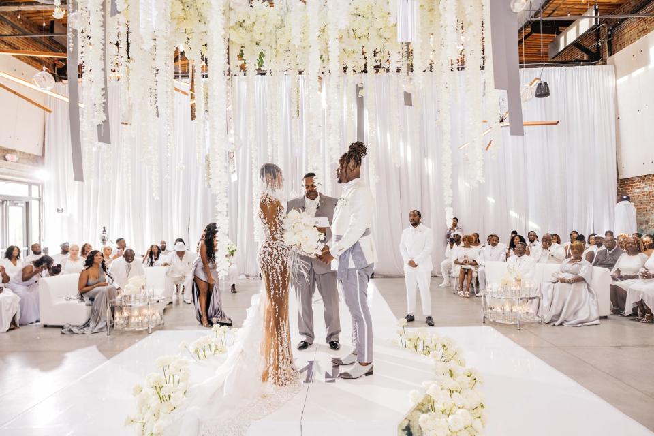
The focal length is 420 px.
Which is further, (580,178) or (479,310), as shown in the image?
(580,178)

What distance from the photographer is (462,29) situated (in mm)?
2180

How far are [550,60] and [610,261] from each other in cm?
756

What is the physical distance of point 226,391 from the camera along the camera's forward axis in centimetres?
244

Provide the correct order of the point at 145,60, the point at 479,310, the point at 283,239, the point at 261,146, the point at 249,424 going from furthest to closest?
the point at 261,146, the point at 479,310, the point at 283,239, the point at 249,424, the point at 145,60

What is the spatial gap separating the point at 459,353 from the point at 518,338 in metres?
2.32

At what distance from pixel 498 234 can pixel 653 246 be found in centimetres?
487

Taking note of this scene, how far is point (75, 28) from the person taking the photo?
1972 millimetres

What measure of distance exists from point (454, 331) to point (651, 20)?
9.25m

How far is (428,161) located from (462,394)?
32.0 feet

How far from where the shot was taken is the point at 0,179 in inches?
391

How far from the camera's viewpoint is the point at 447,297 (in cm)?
787

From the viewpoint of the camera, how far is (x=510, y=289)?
5.66 m

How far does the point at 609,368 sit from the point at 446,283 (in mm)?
5397

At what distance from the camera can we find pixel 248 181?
36.9 ft

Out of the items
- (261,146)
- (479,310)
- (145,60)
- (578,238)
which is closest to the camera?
(145,60)

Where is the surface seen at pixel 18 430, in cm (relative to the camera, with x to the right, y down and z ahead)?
(-203, 140, 276)

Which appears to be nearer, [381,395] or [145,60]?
[145,60]

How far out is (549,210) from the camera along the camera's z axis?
11.4 meters

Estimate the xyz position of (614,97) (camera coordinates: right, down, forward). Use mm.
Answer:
(7722, -3233, 11258)

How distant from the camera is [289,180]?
36.7ft

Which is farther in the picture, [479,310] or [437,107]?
[479,310]

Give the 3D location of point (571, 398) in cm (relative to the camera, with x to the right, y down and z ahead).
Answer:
(184, 136, 315)
